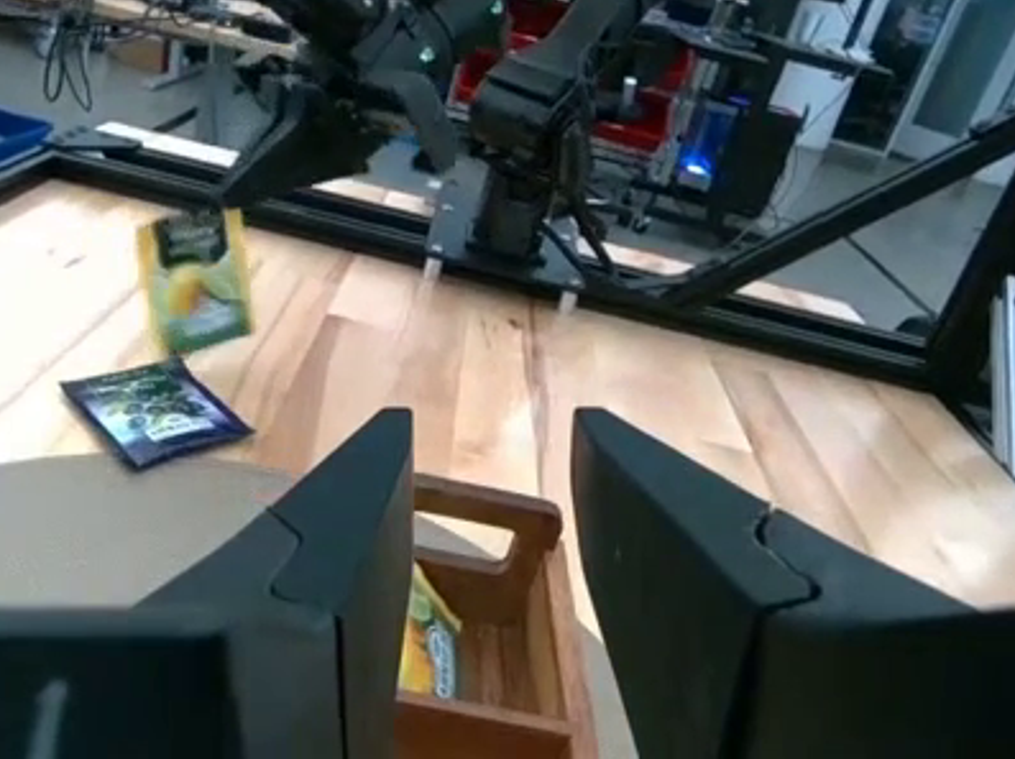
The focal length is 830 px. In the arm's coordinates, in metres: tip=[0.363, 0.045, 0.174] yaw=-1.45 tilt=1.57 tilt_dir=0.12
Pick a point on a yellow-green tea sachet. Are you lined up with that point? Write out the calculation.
Yellow-green tea sachet: pixel (198, 279)
Where the gripper would land if lowered straight down: below the image
Offset right in the image ≈ -0.106 m
Offset up in the image ≈ 0.319 m
Image right, in the arm's axes = (cos(yaw), sin(yaw)) = (cos(-1.45), sin(-1.45)) = (0.121, -0.993)
Image up, in the arm's axes = (-sin(yaw), cos(yaw)) = (0.993, 0.121)
Move = offset right × image right + offset up × image up = -0.106 × (0.121, -0.993) + 0.319 × (0.993, 0.121) = (0.304, 0.144) m
Goal = tip + move = (0.363, 0.045) + (0.304, 0.144) = (0.667, 0.189) m
Length of the move = √(0.304² + 0.144²) = 0.336 m
Lined up (within 0.02 m)? 0.336 ≥ 0.02, so no
